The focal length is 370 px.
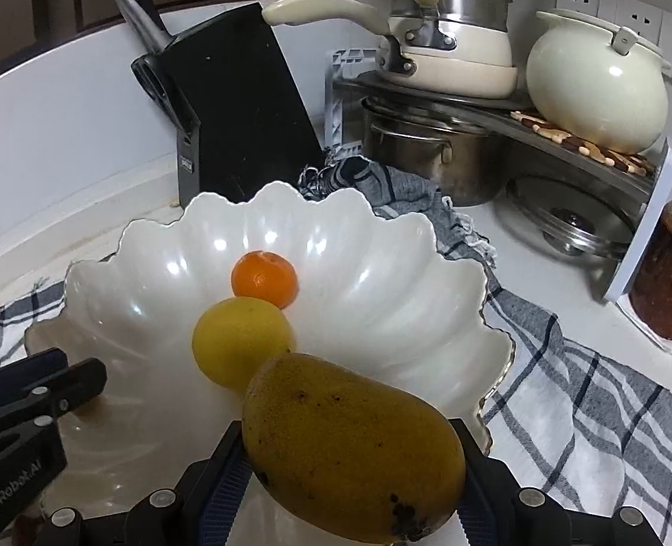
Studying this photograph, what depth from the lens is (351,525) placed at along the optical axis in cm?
7.3

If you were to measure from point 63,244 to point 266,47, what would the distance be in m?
0.326

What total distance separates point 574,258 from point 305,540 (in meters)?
0.388

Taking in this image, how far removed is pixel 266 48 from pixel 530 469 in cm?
40.6

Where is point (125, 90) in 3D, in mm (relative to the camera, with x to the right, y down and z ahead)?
(-242, -223, 337)

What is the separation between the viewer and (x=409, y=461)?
0.254 feet

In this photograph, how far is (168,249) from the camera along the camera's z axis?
275 mm

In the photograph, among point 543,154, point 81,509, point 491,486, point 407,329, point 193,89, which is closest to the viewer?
point 491,486

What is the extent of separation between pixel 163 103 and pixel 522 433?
0.415 m

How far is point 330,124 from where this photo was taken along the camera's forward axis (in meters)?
0.457

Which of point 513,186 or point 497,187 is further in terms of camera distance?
point 497,187

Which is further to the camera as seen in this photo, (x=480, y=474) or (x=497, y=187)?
(x=497, y=187)

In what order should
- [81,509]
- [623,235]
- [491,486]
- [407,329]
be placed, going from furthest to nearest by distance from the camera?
[623,235] > [407,329] > [81,509] > [491,486]

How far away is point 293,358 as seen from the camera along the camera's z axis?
117 mm

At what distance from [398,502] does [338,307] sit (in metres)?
0.203

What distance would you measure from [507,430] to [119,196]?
465 mm

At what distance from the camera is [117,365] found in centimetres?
21.5

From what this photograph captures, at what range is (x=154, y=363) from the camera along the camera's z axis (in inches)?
9.03

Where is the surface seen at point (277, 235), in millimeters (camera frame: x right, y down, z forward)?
(-48, -31, 296)

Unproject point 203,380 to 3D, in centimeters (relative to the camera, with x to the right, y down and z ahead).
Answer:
(-8.7, 6.8, 22.1)

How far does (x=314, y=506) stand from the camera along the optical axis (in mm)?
77

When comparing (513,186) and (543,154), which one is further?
(543,154)

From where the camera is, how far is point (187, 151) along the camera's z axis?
1.155 feet
